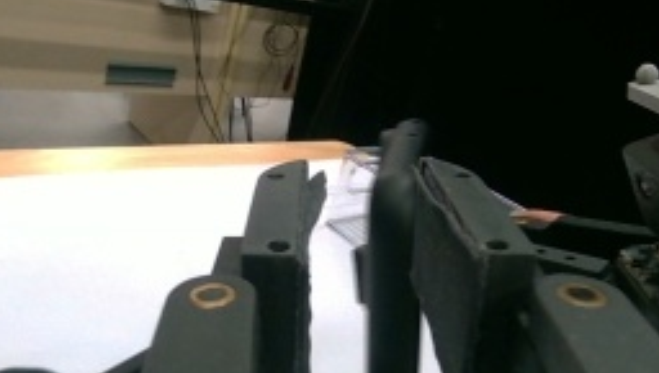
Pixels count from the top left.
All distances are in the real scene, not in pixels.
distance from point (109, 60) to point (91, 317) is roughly 134cm
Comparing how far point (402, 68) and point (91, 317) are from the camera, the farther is point (402, 68).
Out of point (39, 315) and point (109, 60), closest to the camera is point (39, 315).
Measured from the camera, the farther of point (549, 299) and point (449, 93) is point (449, 93).
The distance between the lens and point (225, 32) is 167cm.
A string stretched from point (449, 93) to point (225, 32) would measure 69cm.
